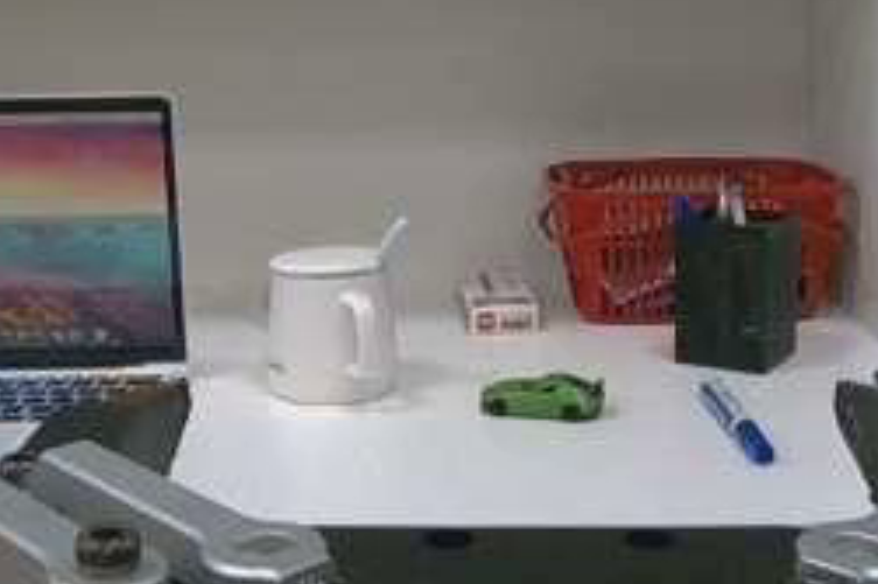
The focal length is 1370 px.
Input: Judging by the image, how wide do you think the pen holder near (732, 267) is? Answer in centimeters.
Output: 8.9cm
